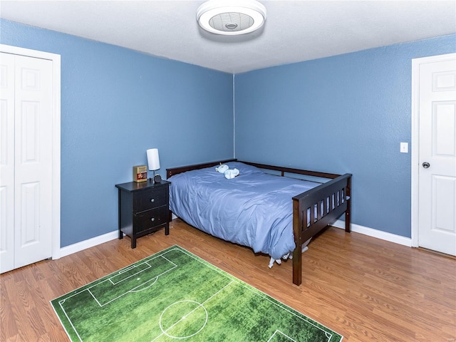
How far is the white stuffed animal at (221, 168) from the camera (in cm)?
381.1
